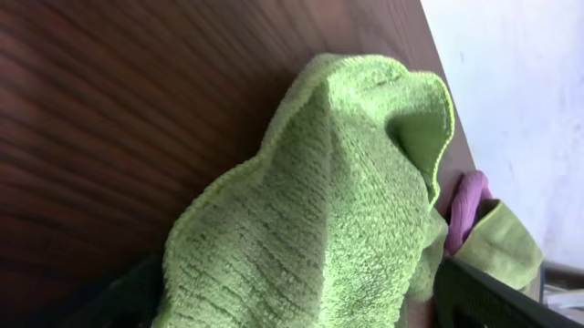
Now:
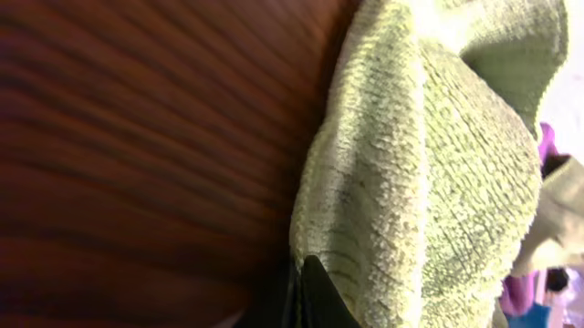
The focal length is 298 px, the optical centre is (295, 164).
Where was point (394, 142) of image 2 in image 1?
[304, 197]
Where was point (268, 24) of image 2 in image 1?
[211, 107]
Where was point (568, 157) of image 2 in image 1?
[498, 201]
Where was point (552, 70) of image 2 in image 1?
[443, 142]
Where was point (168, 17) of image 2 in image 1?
[132, 109]
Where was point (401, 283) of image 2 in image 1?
[305, 310]
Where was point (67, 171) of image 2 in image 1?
[44, 221]
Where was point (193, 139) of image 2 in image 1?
[145, 195]
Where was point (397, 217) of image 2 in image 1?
[303, 257]
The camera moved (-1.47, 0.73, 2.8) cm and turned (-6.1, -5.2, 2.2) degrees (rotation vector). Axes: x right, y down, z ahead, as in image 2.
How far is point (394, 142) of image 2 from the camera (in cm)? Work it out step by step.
Same point in image 1: (304, 197)
Lens distortion: small
Corrected for the turn = (304, 197) rotated by (6.1, 5.2, -2.2) degrees = (332, 164)
Shift in x = 332 - 394 = -62 px
Pixels from centre = 332 - 295 = 37 px
Depth = (focal length · move right - pixels from centre · move ahead) / shift = (298 · (-1.47) - 37 · 2.8) / (-62) = (-438.06 - 103.6) / (-62) = -541.66 / (-62) = 8.7 cm
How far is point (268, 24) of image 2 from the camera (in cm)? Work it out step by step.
Same point in image 1: (211, 107)
Lens distortion: small
Corrected for the turn = (211, 107) rotated by (6.1, 5.2, -2.2) degrees = (235, 78)
Shift in y = 78 - 24 = 54 px
Pixels from centre = 78 - 164 = -86 px
Depth = (focal length · move down - pixels from centre · move ahead) / shift = (298 · 0.73 - (-86) · 2.8) / 54 = (217.54 - (-240.8)) / 54 = 458.34 / 54 = 8.5 cm
